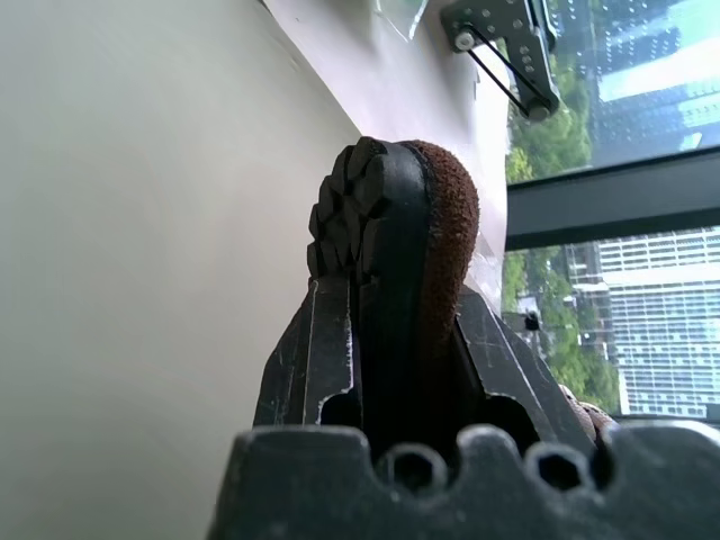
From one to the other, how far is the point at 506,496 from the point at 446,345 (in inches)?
0.92

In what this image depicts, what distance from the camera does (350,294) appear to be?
0.261ft

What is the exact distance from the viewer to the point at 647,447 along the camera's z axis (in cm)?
5.7

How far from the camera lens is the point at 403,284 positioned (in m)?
0.07

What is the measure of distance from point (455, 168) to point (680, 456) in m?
0.05

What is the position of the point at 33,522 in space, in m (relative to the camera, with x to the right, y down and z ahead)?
(-0.054, 0.043, 0.074)

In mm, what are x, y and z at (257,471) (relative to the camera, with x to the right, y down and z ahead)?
(-12, 25, 55)

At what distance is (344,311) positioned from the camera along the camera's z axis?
75 millimetres

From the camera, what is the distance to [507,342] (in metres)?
0.07

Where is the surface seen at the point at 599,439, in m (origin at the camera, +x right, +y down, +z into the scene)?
(0.035, 0.024, 0.062)

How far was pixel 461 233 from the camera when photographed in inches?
2.71

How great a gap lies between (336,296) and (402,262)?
1.8 cm

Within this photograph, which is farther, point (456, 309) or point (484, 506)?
point (456, 309)

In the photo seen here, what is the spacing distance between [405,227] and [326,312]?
2.0 centimetres

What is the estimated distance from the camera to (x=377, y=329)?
6.9 centimetres

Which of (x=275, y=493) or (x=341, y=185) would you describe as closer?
(x=275, y=493)

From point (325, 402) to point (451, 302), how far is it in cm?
2.5

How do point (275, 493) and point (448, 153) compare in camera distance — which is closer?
point (275, 493)

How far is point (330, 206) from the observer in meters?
0.11

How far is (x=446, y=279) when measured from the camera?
68 millimetres

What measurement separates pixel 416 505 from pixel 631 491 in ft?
0.09
